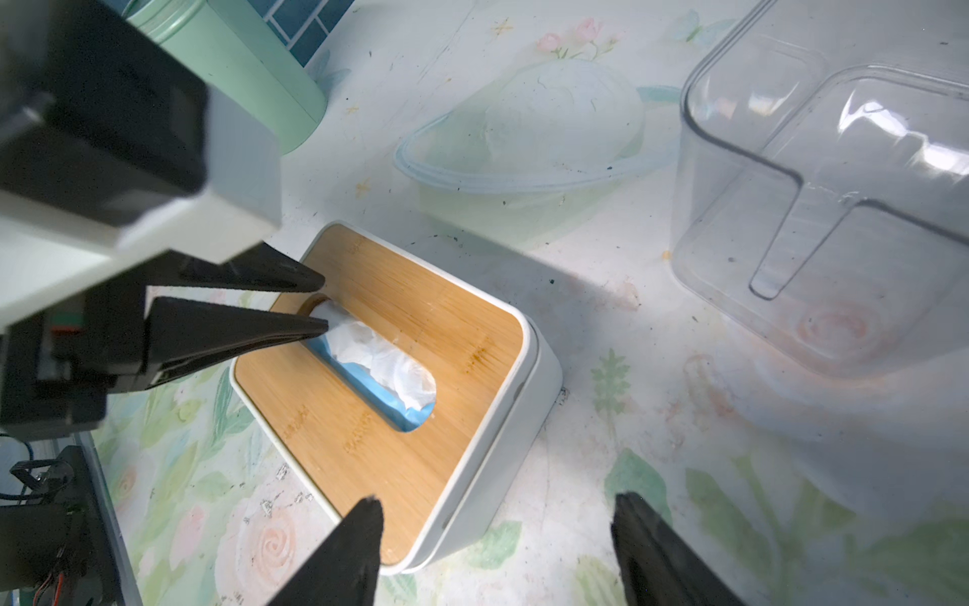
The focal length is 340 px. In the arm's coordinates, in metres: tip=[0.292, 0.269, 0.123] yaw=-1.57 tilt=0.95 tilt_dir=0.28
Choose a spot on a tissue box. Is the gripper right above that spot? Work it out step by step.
Tissue box: at (498, 460)
Spot straight below the gripper: (562, 497)
Gap right in the picture ≈ -0.022 m
Gap up in the picture ≈ 0.016 m
Picture right, in the arm's axes = (cos(yaw), sin(yaw)) = (cos(-1.57), sin(-1.57)) = (0.001, -1.000)
Picture up, in the arm's axes = (-sin(yaw), cos(yaw)) = (1.000, 0.001)
Move = gap right × picture right + gap up × picture up = -0.022 × (0.001, -1.000) + 0.016 × (1.000, 0.001) = (0.016, 0.022) m
Goal = tip + move = (0.292, 0.269) + (0.016, 0.022) = (0.308, 0.291) m
Distance to move = √(0.016² + 0.022²) = 0.027 m
Lined up (within 0.02 m)? 0.027 ≥ 0.02, so no
